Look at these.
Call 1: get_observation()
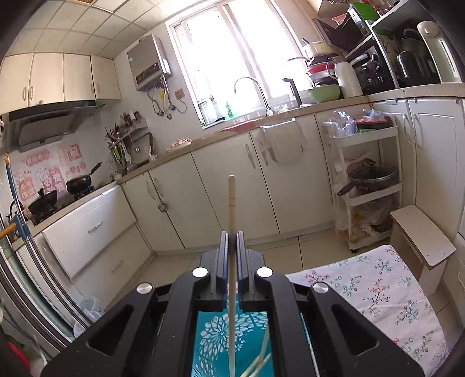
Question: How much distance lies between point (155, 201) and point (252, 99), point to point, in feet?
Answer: 3.7 feet

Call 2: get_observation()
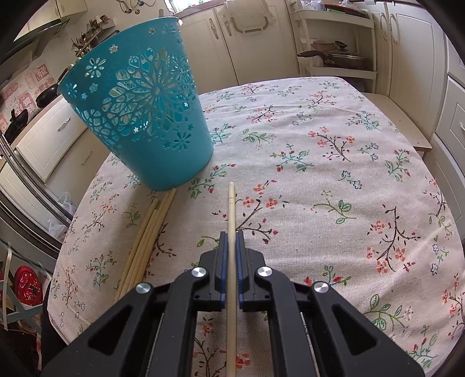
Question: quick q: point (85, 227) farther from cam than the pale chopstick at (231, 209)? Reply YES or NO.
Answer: YES

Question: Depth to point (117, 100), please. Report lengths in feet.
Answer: 0.3 feet

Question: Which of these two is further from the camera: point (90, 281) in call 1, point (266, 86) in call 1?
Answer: point (266, 86) in call 1

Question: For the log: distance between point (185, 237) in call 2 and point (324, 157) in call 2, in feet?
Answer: 0.5 feet

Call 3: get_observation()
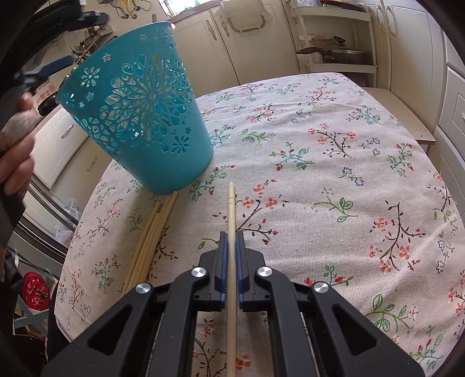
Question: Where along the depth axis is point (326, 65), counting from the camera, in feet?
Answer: 1.7 feet

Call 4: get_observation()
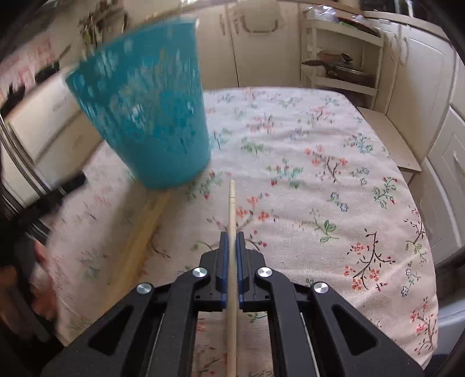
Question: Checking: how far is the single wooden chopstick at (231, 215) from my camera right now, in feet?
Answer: 0.5 feet

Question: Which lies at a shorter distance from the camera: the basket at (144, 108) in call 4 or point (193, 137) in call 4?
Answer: the basket at (144, 108) in call 4

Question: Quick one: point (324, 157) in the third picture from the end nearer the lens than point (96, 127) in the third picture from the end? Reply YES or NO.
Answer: NO

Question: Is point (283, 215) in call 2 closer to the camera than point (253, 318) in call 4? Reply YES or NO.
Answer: NO

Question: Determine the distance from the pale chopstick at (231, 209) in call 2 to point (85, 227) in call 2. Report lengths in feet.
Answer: 0.7 feet

